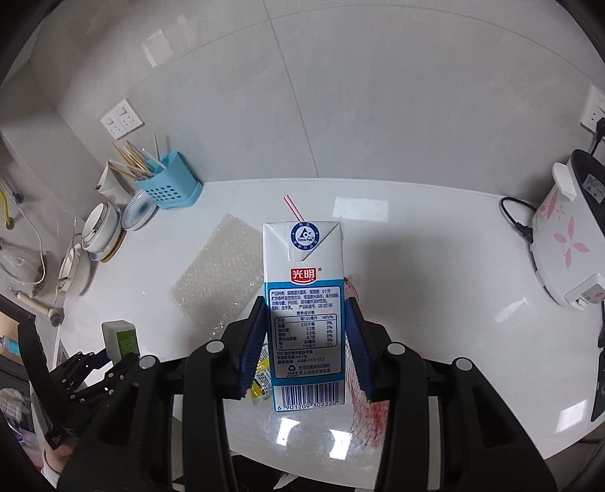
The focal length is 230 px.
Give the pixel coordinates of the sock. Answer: I don't see any sock in this image.
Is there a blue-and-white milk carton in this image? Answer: yes
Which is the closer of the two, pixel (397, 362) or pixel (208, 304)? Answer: pixel (397, 362)
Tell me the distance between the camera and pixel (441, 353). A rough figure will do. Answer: 273 millimeters
